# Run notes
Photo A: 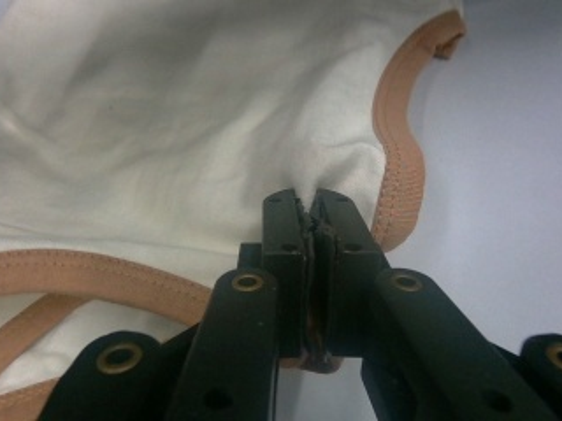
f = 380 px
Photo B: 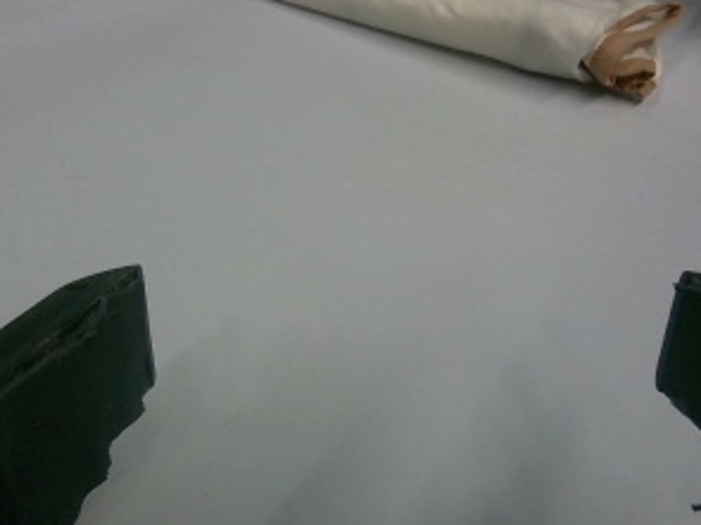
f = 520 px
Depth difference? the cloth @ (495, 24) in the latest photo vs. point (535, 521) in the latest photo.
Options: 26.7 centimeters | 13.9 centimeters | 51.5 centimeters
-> 13.9 centimeters
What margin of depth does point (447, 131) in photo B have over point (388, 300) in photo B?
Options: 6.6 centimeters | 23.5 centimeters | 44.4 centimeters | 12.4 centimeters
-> 6.6 centimeters
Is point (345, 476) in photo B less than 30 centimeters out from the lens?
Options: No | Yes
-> Yes
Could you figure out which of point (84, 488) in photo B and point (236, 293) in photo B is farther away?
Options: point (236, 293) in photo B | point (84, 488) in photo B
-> point (236, 293) in photo B
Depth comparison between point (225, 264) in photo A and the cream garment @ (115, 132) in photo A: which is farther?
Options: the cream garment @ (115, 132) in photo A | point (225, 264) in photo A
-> the cream garment @ (115, 132) in photo A
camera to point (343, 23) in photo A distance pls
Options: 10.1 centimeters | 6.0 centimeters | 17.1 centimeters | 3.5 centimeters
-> 17.1 centimeters
